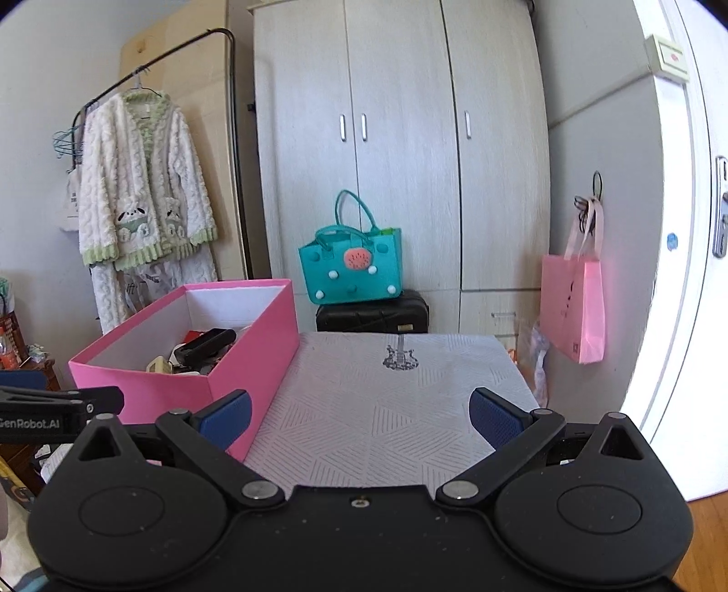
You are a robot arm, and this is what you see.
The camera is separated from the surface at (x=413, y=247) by 1.186 meters.
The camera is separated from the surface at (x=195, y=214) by 1.167 meters.
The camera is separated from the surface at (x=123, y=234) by 0.911 meters.
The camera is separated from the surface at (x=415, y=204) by 1.127 meters.
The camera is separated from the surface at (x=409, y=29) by 0.878 meters.
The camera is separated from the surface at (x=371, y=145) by 1.068 meters.
